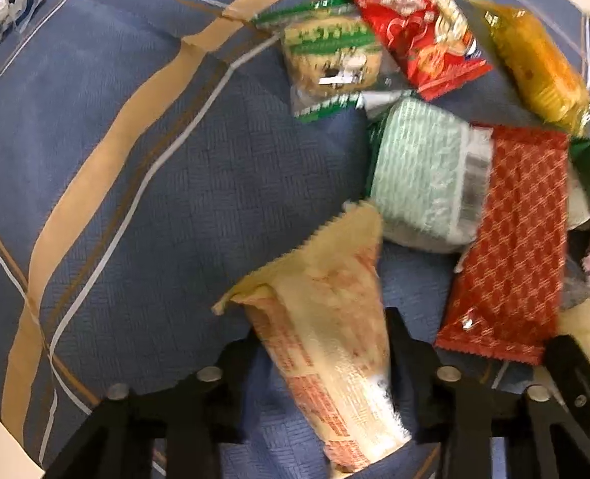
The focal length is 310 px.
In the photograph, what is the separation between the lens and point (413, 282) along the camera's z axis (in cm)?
13.1

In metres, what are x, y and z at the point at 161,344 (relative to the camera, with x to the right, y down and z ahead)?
(-0.059, 0.046, 0.123)

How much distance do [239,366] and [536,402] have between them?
83mm

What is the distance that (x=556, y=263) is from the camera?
0.104 m

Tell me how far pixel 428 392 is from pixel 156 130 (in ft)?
0.512

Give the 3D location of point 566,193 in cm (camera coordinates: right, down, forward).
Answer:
(13.0, -2.2, 10.7)

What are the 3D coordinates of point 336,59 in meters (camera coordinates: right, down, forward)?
(0.018, -0.084, 0.127)

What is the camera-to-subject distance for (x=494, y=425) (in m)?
0.058

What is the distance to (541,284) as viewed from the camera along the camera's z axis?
106 millimetres

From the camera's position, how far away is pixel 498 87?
0.493 feet

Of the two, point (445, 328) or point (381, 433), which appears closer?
point (381, 433)

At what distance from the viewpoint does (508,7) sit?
0.404 ft

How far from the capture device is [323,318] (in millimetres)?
89

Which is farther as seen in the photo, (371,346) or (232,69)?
(232,69)

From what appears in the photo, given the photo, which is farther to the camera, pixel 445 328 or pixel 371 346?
pixel 445 328

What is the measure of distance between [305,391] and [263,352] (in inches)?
0.72

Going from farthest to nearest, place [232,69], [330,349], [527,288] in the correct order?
[232,69]
[527,288]
[330,349]

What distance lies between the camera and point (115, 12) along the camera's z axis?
0.154 meters

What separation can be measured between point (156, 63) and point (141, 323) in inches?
5.46

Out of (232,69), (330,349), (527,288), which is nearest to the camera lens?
(330,349)

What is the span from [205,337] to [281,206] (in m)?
0.065

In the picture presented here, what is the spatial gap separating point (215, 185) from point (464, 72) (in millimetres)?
146

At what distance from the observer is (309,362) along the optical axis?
0.088m
